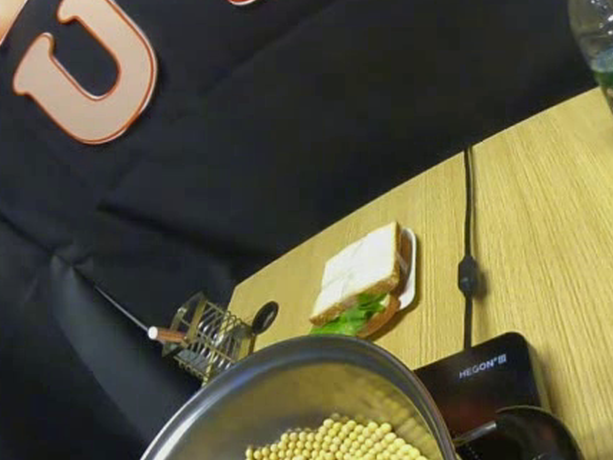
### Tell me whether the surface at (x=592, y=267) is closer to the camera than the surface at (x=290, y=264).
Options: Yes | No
Yes

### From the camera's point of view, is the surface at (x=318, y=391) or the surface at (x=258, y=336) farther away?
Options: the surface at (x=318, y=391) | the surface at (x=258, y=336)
the surface at (x=258, y=336)

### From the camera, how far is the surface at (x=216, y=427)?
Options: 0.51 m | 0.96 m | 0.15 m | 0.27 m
0.27 m

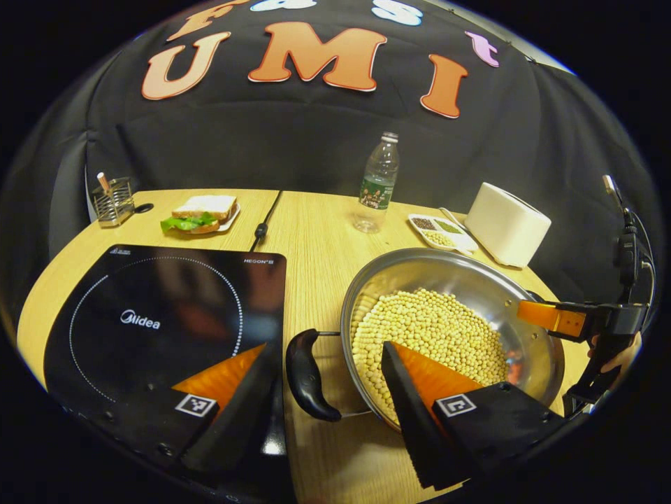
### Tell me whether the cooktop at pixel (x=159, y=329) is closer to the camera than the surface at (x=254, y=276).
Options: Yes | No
Yes

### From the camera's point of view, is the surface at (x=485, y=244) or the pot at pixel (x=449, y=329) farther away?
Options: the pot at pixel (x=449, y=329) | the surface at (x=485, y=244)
the surface at (x=485, y=244)

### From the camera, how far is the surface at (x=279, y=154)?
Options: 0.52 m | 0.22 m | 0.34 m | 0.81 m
0.52 m

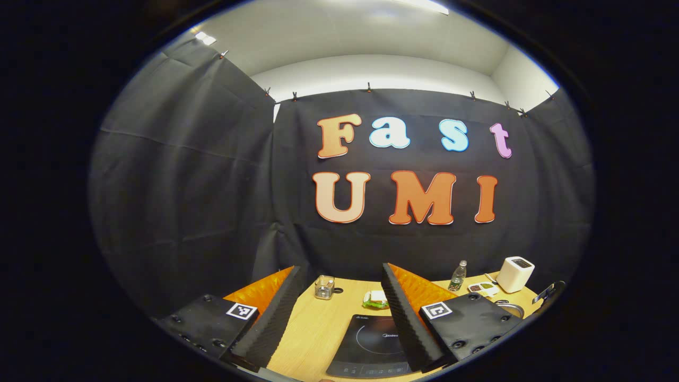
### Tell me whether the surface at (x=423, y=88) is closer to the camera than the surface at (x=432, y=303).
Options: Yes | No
No

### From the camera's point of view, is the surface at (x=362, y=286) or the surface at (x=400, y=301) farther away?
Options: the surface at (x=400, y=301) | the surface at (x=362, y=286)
the surface at (x=362, y=286)

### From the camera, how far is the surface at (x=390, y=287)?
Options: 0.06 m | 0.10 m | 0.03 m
0.10 m

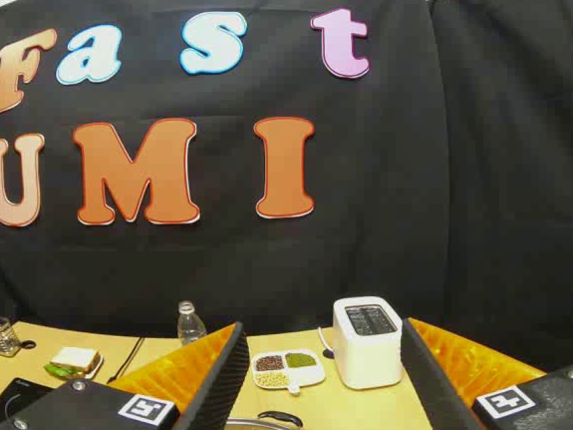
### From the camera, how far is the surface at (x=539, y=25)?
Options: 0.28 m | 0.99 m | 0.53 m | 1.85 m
0.53 m

